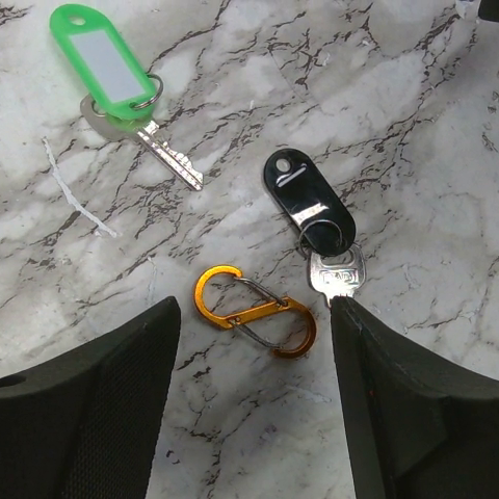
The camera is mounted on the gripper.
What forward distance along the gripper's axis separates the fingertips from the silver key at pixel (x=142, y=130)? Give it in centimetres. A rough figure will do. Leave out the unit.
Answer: 5
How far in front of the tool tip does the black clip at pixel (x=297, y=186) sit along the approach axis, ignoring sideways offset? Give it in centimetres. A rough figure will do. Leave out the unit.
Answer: 4
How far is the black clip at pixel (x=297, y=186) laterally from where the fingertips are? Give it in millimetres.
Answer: right by 17
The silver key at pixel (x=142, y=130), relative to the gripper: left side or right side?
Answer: left
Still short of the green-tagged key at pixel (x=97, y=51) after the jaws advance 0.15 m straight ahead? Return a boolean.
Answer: false
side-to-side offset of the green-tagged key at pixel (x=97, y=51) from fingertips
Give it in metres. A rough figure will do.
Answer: left by 0.06
